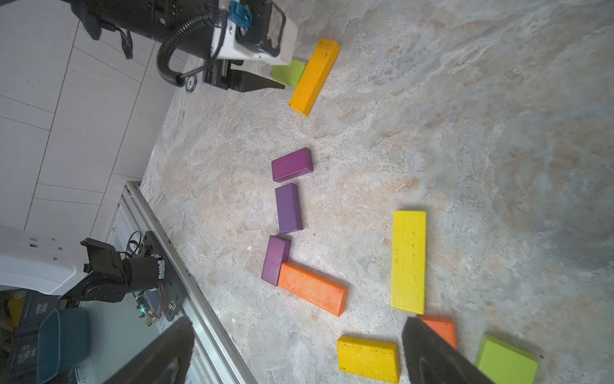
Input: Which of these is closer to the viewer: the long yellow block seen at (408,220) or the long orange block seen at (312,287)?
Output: The long yellow block.
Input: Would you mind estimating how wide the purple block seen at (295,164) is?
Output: Approx. 3.3 centimetres.
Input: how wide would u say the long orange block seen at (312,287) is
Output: Approx. 3.3 centimetres.
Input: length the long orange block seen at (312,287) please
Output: Approx. 9.2 centimetres.
